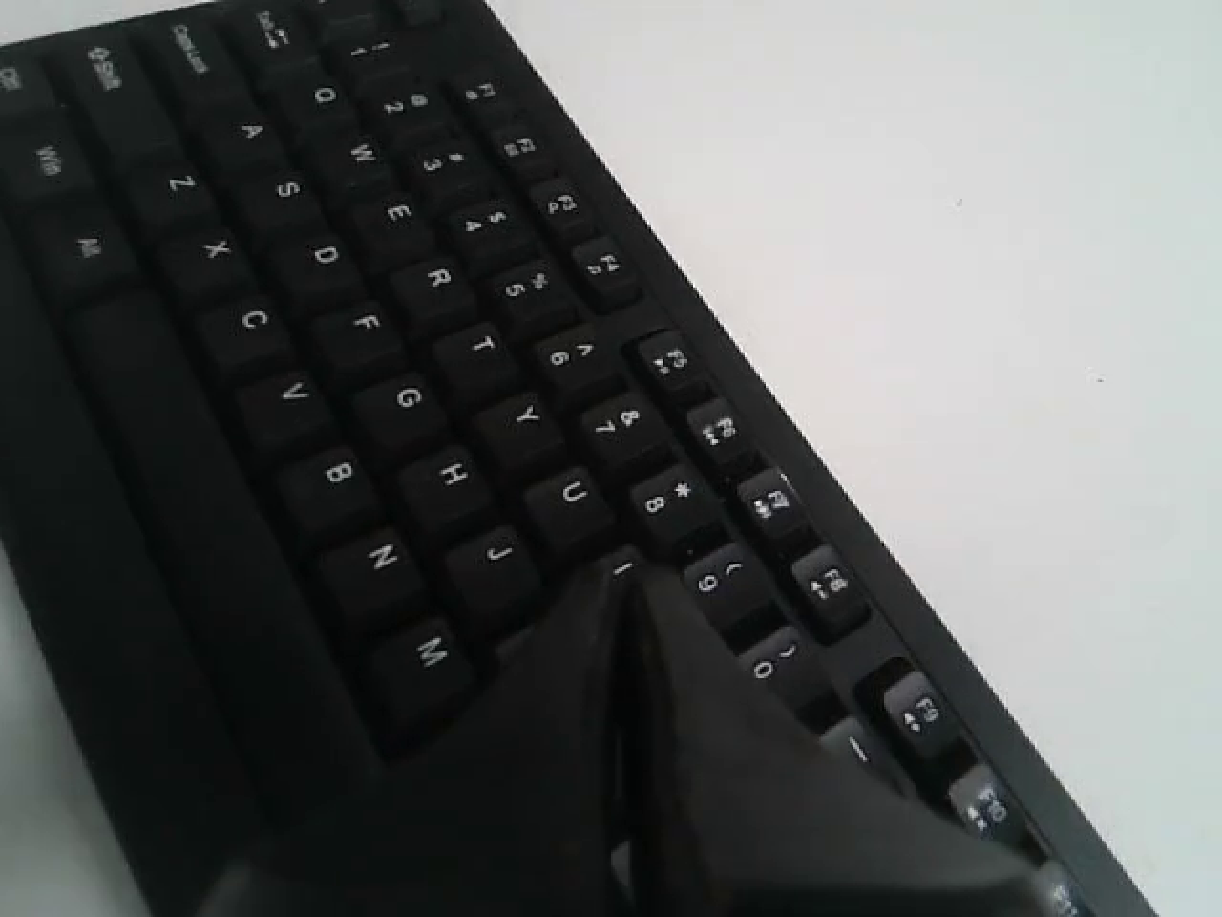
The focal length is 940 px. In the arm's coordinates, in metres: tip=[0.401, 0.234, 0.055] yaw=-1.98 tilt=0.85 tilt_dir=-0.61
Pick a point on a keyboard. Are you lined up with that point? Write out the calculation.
Keyboard: pixel (358, 363)
Going straight down, the gripper lands at: (550, 743)
Offset right in the picture ≈ -0.040 m
Offset up in the picture ≈ 0.071 m
Picture right, in the arm's axes = (cos(yaw), sin(yaw)) = (cos(-1.98), sin(-1.98)) = (-0.398, -0.917)
Picture up, in the arm's axes = (-sin(yaw), cos(yaw)) = (0.917, -0.398)
Move = offset right × picture right + offset up × picture up = -0.040 × (-0.398, -0.917) + 0.071 × (0.917, -0.398) = (0.081, 0.008) m
Goal = tip + move = (0.401, 0.234) + (0.081, 0.008) = (0.482, 0.242) m
Length of the move = √(0.081² + 0.008²) = 0.081 m
Lined up (within 0.02 m)? 0.081 ≥ 0.02, so no
